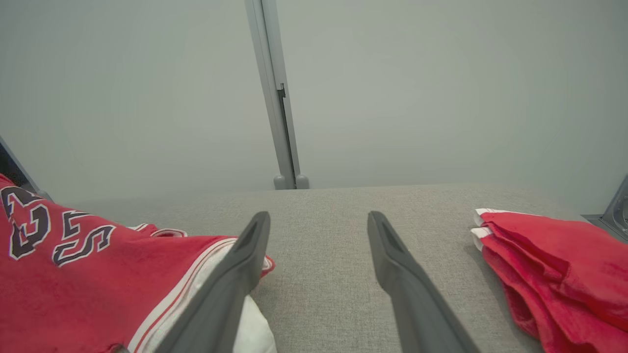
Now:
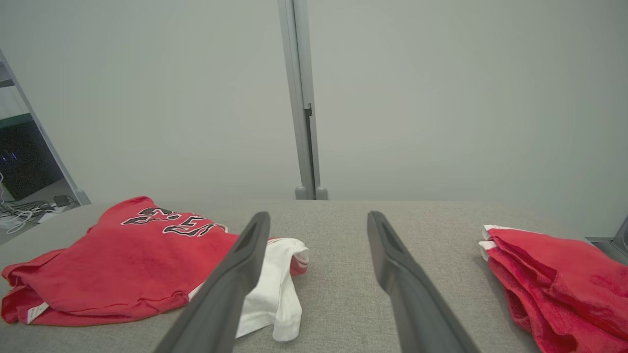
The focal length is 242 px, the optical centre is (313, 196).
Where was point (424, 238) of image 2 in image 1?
[409, 226]
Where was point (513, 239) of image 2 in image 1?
[511, 225]
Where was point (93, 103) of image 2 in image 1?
[45, 95]
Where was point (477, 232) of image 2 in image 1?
[468, 217]
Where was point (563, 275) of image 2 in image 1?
[574, 267]
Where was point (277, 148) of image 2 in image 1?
[251, 135]
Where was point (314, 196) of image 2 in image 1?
[294, 185]
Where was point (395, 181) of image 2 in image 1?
[379, 166]
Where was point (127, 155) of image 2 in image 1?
[88, 150]
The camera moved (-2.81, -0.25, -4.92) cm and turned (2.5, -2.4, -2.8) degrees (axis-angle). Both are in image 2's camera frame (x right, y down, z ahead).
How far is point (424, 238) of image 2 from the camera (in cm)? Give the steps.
Same point in image 1: (409, 226)
Lens distortion: small
Corrected for the turn = (409, 226) rotated by (-2.5, 2.4, 2.8) degrees = (420, 242)
Disparity in x = 420 - 424 = -4 px, too small to triangulate
Estimated depth ~ 34.7 cm
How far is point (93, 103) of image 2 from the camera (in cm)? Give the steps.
Same point in image 1: (45, 95)
Lens distortion: too large to triangulate
Estimated depth ~ 77.8 cm
